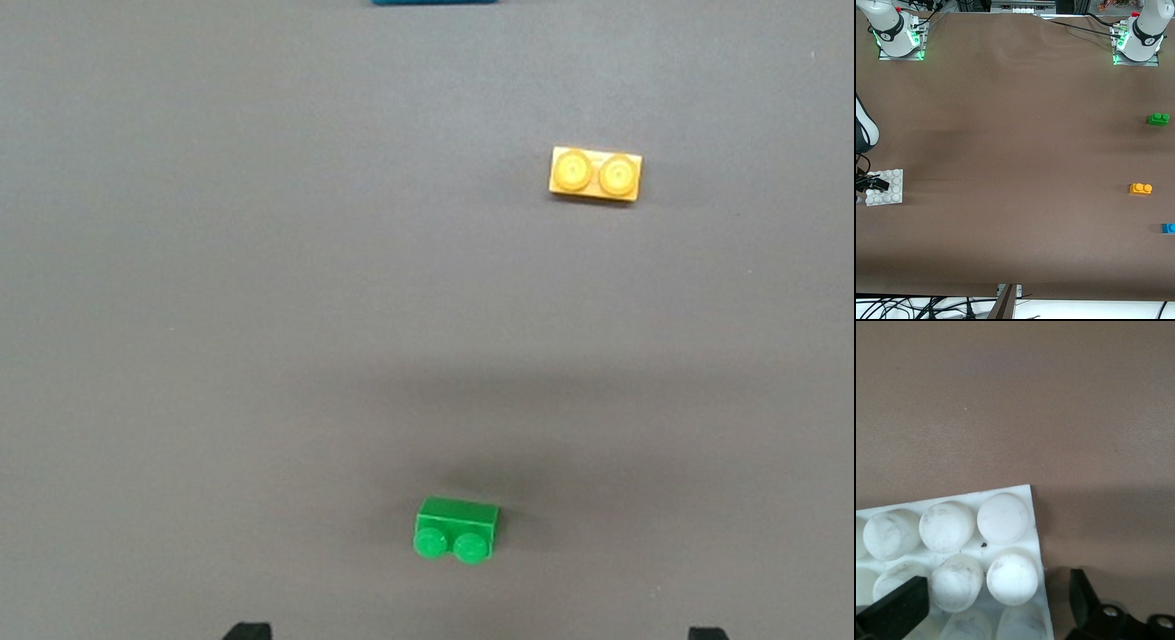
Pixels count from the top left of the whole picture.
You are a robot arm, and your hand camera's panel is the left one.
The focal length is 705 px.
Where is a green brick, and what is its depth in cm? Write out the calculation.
Location: (455, 531)
Endpoints: (415, 526), (495, 536)
Size in the image = sqrt((495 - 415)^2 + (536 - 526)^2) = 81 px
Actual size ≈ 6.5 cm
Distance = focal length * actual size / size in the image = 705 * 6.5 / 81 = 56.6 cm
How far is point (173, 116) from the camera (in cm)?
53.6
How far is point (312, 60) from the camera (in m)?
0.521
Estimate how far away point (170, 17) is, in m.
0.519
